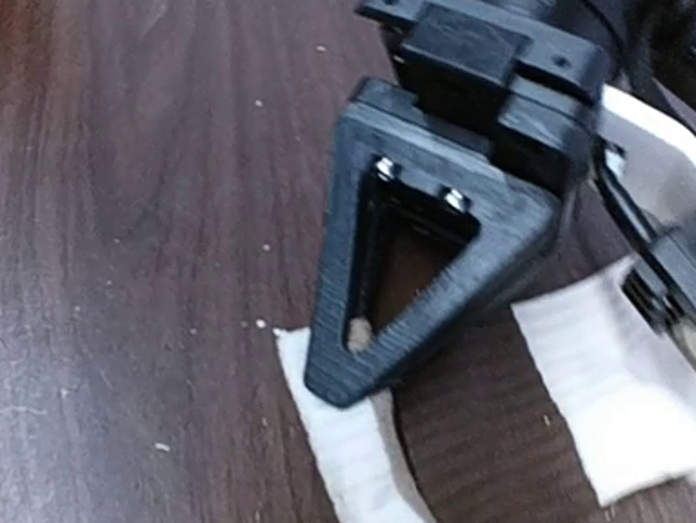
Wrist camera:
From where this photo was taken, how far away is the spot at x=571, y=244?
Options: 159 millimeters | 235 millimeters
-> 235 millimeters
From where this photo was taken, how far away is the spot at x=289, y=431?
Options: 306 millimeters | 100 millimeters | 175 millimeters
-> 175 millimeters
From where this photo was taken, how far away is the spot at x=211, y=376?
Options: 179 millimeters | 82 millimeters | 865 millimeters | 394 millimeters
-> 179 millimeters
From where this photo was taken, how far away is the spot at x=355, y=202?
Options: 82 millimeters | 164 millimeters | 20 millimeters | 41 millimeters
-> 164 millimeters
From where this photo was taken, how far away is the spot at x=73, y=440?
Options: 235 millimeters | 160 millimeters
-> 160 millimeters
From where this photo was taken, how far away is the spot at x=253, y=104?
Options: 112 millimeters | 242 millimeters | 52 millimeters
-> 242 millimeters
